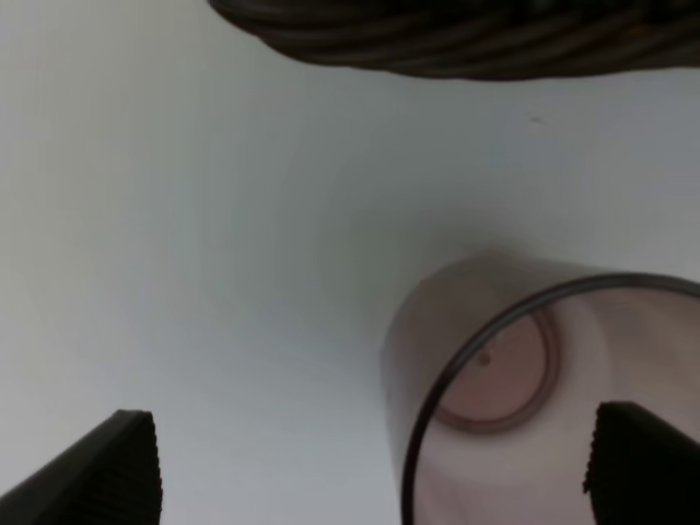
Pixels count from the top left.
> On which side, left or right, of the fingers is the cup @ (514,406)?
right
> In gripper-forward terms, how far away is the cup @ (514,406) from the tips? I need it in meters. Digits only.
0.067
